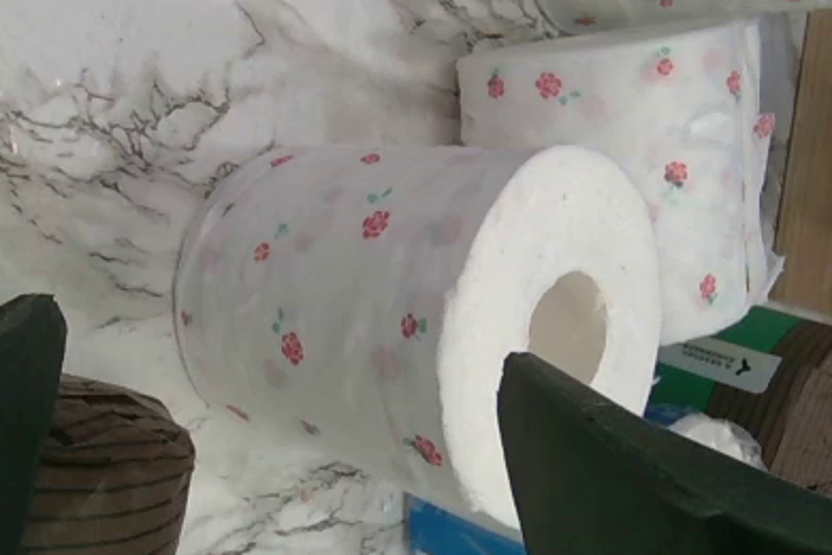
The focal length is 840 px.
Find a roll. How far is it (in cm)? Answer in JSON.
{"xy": [363, 284], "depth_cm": 21.6}
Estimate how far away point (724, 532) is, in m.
0.07
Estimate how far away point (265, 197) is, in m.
0.26
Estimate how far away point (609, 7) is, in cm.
37.7
